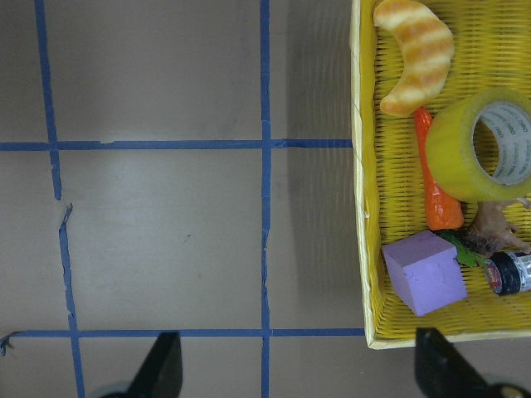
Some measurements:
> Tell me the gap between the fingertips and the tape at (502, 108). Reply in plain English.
Measured at the fingertips, my distance to the tape at (502, 108) is 344 millimeters.
